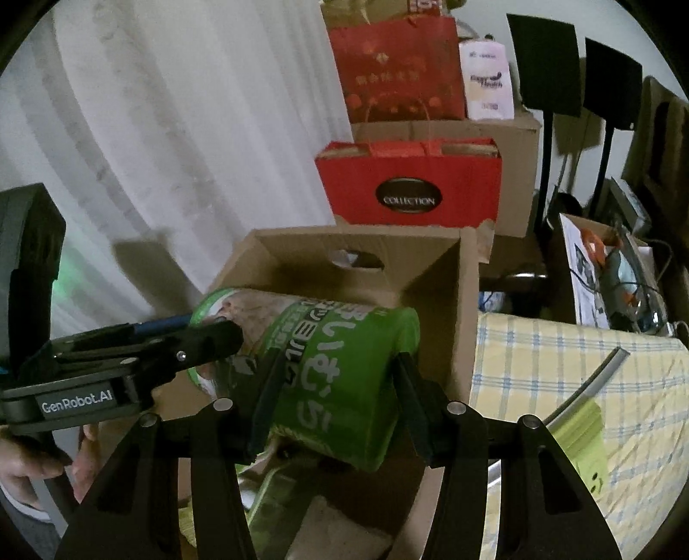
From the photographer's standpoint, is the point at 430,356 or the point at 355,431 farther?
the point at 430,356

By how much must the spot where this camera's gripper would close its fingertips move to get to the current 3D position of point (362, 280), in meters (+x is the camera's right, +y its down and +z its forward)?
(0.025, -0.043, 0.155)

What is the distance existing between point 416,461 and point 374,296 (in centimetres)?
17.7

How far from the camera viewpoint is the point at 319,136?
1.488 feet

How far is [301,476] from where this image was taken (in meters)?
0.182

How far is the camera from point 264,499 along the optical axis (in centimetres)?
16.6

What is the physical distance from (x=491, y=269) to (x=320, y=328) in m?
0.495

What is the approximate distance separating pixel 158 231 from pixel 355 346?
0.676ft

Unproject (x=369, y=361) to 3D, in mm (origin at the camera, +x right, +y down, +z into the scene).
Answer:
(12, 29, 102)

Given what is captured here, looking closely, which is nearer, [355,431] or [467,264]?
[355,431]

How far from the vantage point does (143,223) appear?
196mm

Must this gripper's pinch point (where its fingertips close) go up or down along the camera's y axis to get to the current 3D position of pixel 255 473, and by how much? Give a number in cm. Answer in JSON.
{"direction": "down", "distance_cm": 13.9}

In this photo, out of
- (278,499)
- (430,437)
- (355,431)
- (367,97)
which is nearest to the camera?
(430,437)

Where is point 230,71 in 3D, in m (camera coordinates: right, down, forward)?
(-0.121, -0.240, 0.206)

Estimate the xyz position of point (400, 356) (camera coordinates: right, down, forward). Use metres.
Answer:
(0.026, 0.029, 0.105)

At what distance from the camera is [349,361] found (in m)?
0.104

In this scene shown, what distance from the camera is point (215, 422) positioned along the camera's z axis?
0.064 metres

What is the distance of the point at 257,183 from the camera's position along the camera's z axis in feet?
0.972

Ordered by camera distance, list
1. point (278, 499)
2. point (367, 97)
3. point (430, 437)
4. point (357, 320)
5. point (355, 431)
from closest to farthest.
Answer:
1. point (430, 437)
2. point (355, 431)
3. point (357, 320)
4. point (278, 499)
5. point (367, 97)

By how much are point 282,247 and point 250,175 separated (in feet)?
0.328

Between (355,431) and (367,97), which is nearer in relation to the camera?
(355,431)

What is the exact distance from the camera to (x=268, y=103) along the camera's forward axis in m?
0.256

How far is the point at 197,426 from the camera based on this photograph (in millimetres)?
61

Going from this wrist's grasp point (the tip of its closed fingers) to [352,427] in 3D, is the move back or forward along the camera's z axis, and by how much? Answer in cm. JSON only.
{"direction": "back", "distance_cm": 3.5}

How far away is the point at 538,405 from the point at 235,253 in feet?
1.104

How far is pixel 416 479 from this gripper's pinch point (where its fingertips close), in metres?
0.135

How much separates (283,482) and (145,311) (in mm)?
250
